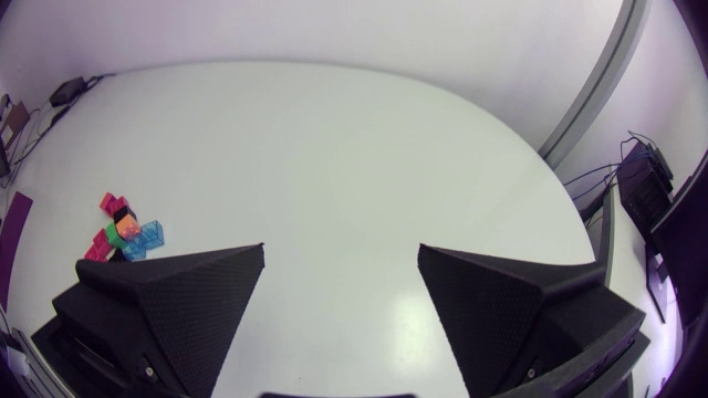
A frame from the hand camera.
**How far back from the lens is pixel 281,58? Measure in centimeters. Format: JSON**
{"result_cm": 61.2}

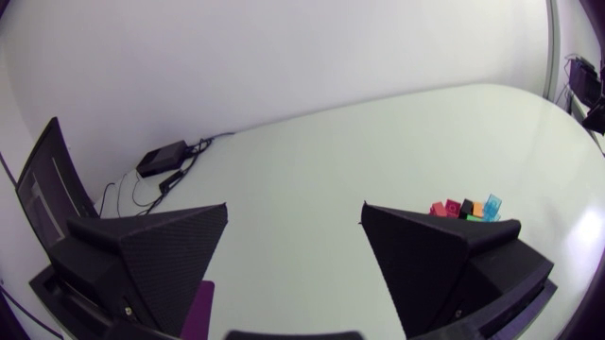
**How far back from the lens is pixel 204,127? Measure in centimeters. Format: JSON**
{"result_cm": 79.5}

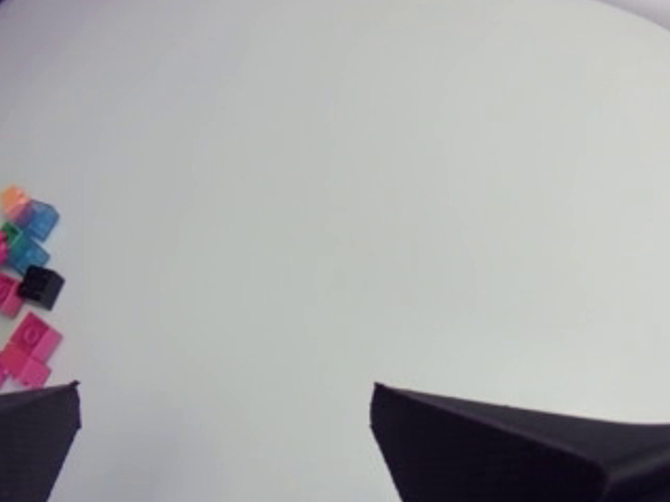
**How far back from the lens is pixel 185,43? Measure in centimeters. Format: JSON**
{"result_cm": 52.6}

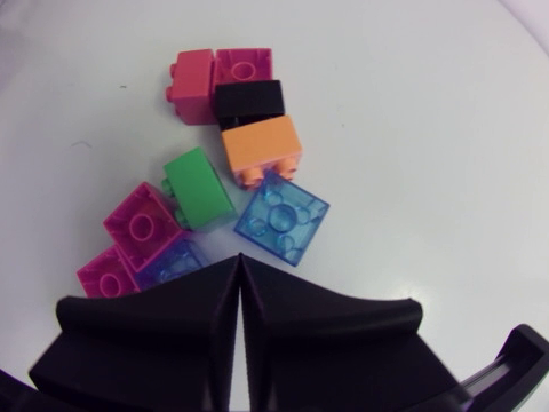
**How far back from the lens is pixel 295,140? Measure in centimeters. Format: JSON**
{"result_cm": 11.1}

